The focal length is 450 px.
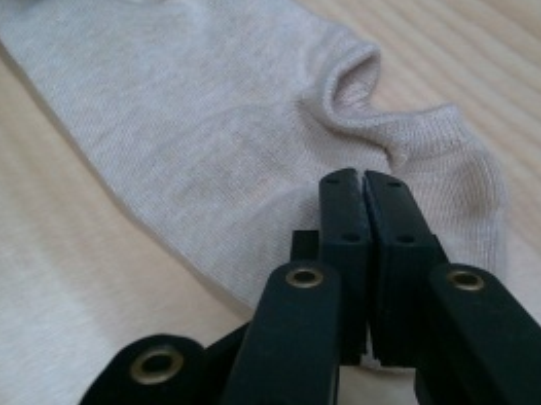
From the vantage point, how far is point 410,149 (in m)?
0.102

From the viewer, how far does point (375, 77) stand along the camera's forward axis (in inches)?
5.04

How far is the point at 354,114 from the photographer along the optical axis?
0.359 ft

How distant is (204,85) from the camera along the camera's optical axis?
11.9 cm

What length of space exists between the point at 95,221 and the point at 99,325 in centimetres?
2.7

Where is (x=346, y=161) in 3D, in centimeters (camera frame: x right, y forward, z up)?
(1.8, 10.4, 1.0)

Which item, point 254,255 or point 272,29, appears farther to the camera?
point 272,29

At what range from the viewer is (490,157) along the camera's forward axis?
3.83 inches

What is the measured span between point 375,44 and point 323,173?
62 mm

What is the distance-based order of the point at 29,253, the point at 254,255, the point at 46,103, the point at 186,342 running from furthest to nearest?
the point at 46,103
the point at 29,253
the point at 254,255
the point at 186,342

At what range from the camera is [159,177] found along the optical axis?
10.4cm

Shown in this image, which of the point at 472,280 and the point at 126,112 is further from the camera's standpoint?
the point at 126,112

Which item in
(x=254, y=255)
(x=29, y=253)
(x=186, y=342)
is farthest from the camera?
(x=29, y=253)

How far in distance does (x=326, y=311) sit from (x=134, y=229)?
65 millimetres

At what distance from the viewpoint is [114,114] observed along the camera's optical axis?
11.5cm

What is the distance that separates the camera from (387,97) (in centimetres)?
12.6

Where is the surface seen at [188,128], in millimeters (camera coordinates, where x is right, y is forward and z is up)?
(-19, 111, 18)

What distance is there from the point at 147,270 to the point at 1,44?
0.300ft

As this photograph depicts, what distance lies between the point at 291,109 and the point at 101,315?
6.5 cm

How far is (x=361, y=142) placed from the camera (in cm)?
10.6

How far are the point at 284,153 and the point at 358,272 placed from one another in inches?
1.55

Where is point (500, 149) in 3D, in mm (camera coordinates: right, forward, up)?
(66, 122, 15)
